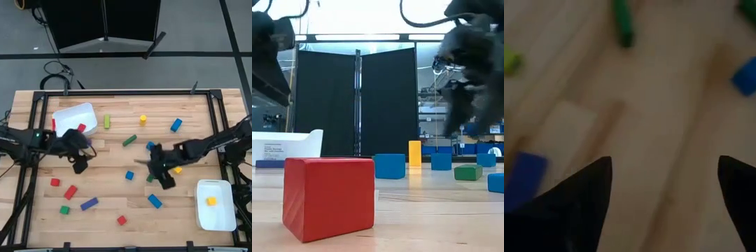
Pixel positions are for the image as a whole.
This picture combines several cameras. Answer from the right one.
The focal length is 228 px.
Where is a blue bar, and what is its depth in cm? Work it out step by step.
Location: (521, 181)
Edge pixels: (507, 178), (536, 191)
Size in the image = √((536 - 507)² + (191 - 178)²) = 32 px
Actual size ≈ 2.6 cm
Depth = focal length × actual size / size in the image = 228 × 2.6 / 32 = 18.5 cm
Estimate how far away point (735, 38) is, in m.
0.298
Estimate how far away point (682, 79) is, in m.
0.264
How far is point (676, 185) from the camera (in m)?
0.224
